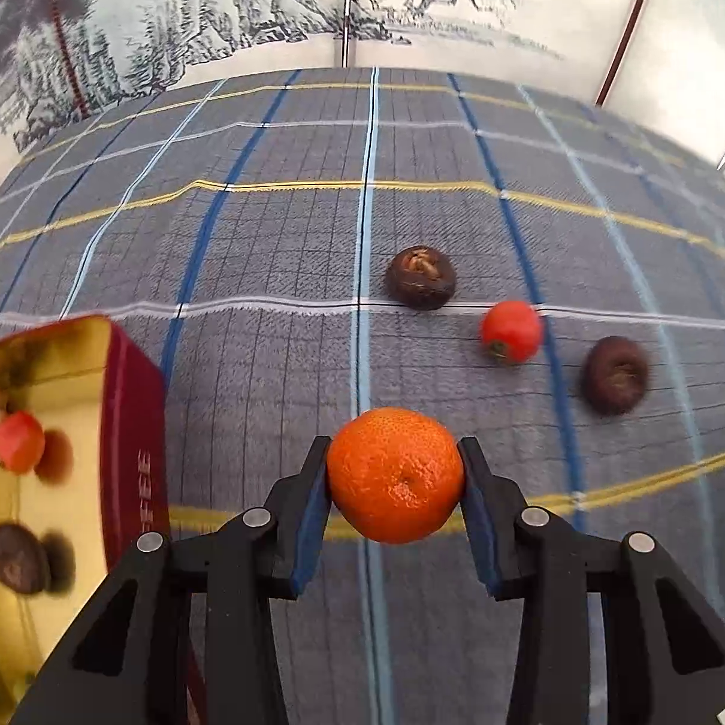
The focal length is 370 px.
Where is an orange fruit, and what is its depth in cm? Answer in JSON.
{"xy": [393, 464], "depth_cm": 9.6}
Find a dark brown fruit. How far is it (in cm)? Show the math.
Location: (420, 274)
Edge pixels: (391, 261), (453, 294)
Size in the image = √((453 − 391)² + (294 − 261)²) = 70 px
Real size ≈ 3.6 cm
Depth = focal length × real size / size in the image = 370 × 3.6 / 70 = 19.0 cm
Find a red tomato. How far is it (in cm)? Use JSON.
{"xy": [510, 331], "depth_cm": 16.7}
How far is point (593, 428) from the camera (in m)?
0.17
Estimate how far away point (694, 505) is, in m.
0.15
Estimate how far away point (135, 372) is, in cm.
12.8
